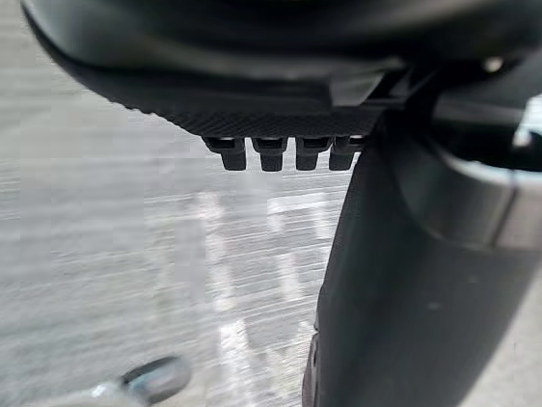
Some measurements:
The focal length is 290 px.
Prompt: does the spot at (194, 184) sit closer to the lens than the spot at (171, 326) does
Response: no

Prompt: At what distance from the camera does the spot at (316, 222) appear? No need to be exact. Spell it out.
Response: seventy-four centimetres

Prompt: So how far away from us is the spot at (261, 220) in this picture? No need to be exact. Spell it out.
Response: seventy centimetres

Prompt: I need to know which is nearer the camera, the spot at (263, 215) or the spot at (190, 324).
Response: the spot at (190, 324)

